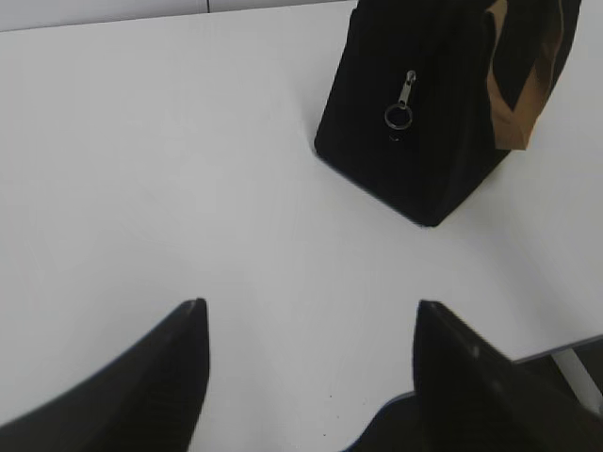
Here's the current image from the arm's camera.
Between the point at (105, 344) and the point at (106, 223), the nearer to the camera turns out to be the point at (105, 344).
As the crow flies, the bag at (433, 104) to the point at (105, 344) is 32.2 centimeters.
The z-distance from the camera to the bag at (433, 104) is 38.5 centimeters.
